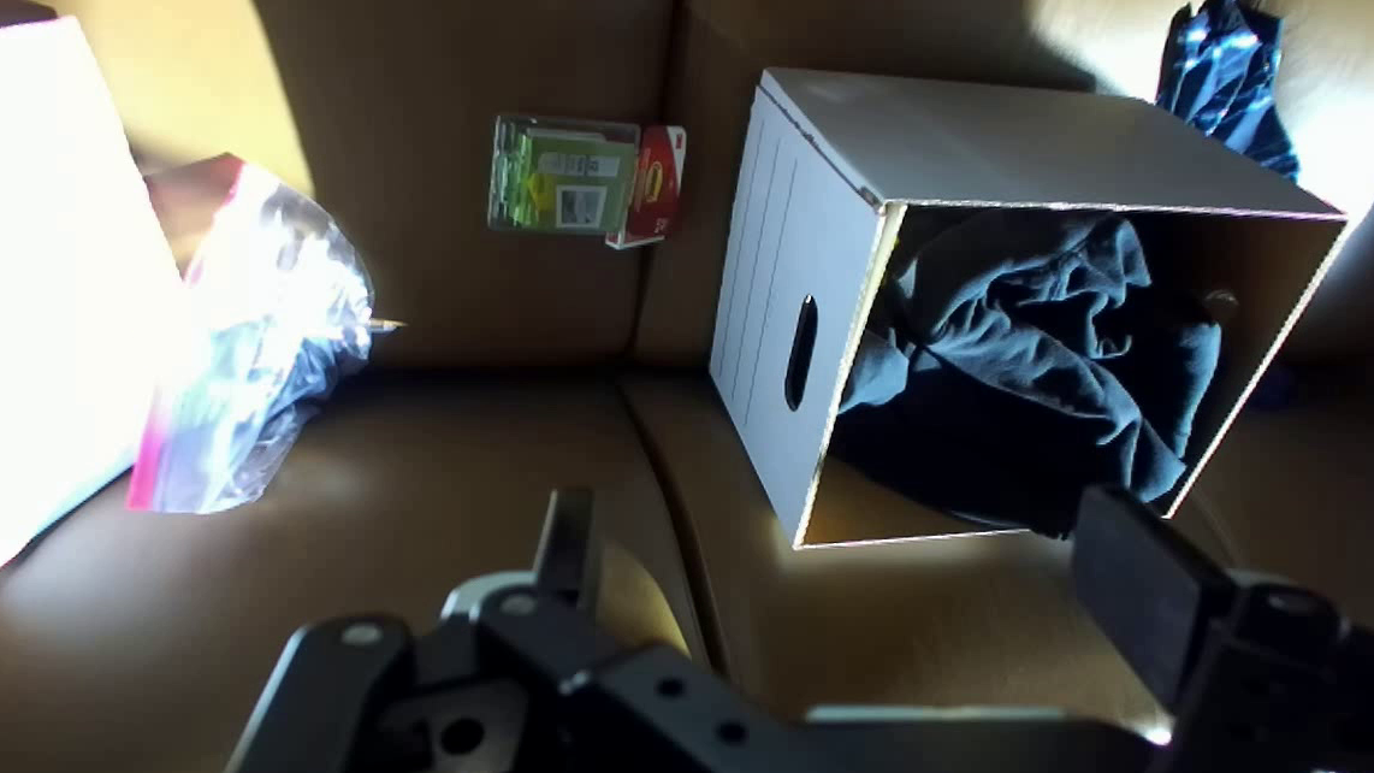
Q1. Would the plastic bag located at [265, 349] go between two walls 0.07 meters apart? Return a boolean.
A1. false

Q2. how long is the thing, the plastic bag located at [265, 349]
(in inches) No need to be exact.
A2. 10 inches

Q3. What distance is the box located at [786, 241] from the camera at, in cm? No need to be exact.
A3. 71 centimeters

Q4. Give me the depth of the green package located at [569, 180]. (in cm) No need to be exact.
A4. 74 centimeters

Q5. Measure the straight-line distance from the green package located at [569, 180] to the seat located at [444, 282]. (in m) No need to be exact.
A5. 0.15 meters

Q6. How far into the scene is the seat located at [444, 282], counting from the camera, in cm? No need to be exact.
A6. 78 centimeters

